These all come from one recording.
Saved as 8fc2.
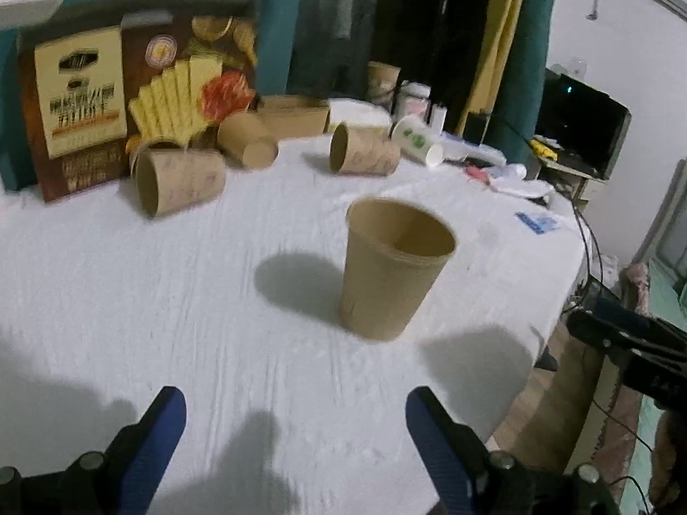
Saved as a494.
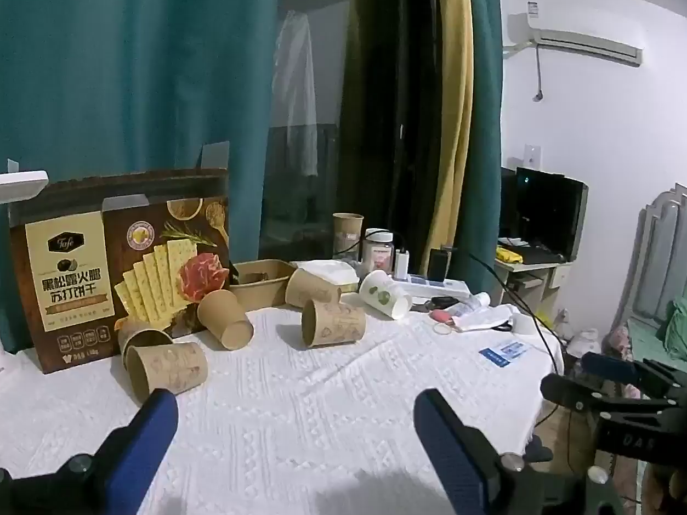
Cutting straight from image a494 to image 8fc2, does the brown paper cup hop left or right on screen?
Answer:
right
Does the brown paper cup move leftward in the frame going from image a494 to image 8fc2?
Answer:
no
